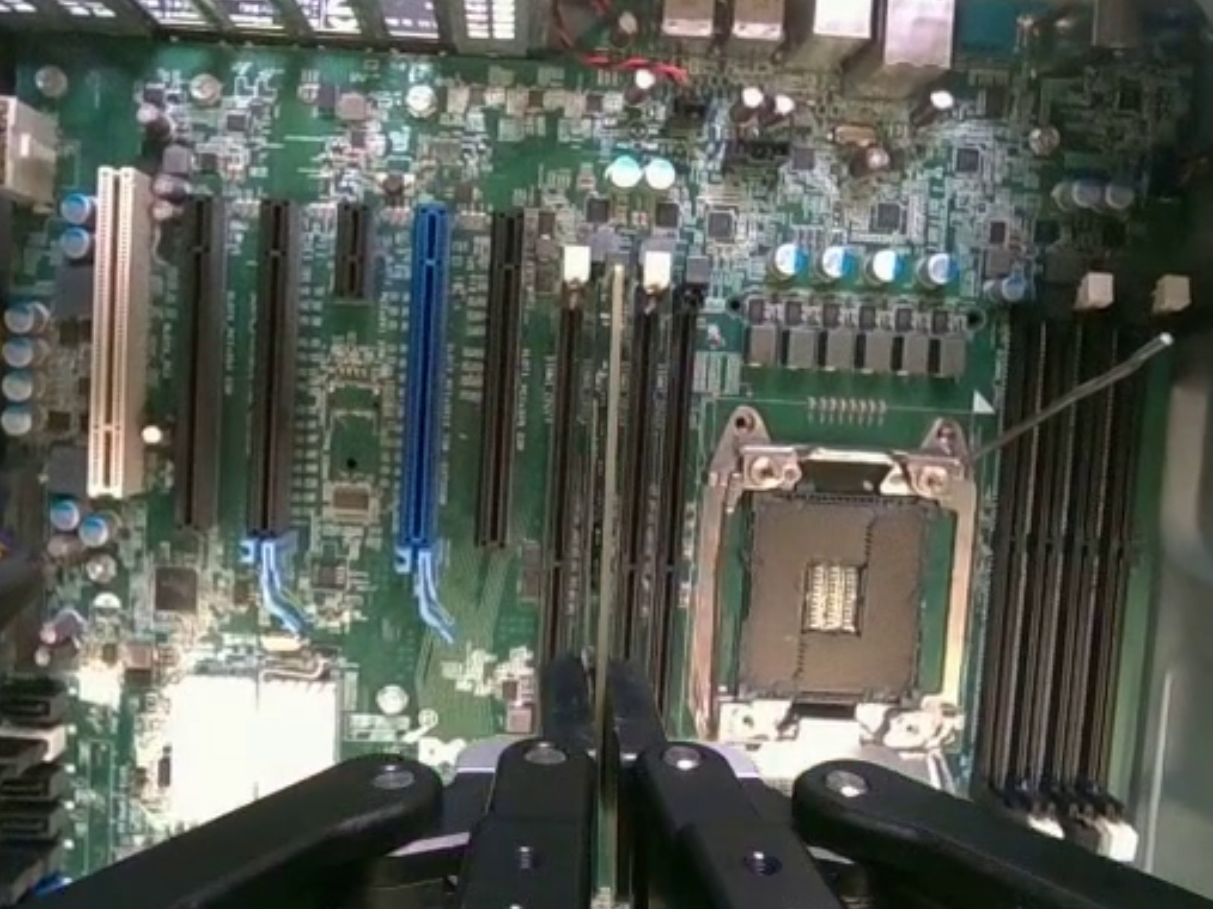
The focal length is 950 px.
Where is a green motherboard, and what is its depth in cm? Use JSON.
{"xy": [639, 283], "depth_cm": 25.0}
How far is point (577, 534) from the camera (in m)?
0.257
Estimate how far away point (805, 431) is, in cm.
25.8
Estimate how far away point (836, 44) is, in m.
0.231
